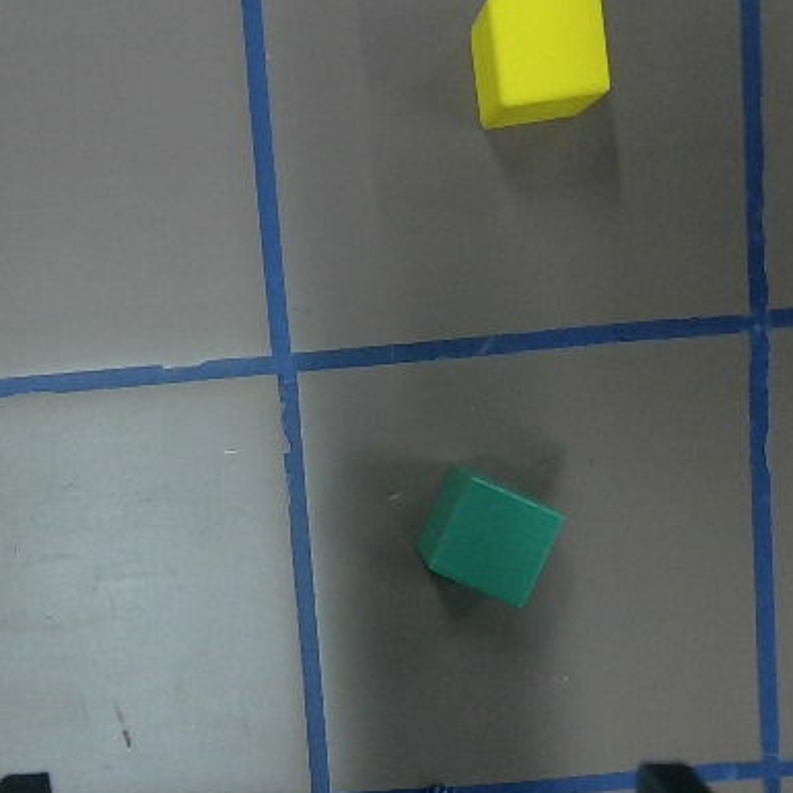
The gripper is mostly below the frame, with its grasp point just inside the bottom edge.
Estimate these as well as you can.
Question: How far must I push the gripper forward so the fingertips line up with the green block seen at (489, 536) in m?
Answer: Around 0.288 m to go.

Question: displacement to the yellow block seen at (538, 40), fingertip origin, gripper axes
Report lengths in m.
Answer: You'd move 0.108 m to the right, 0.207 m up and 0.291 m forward.

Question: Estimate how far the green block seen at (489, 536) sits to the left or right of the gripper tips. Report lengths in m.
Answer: It comes to 0.091 m to the right.

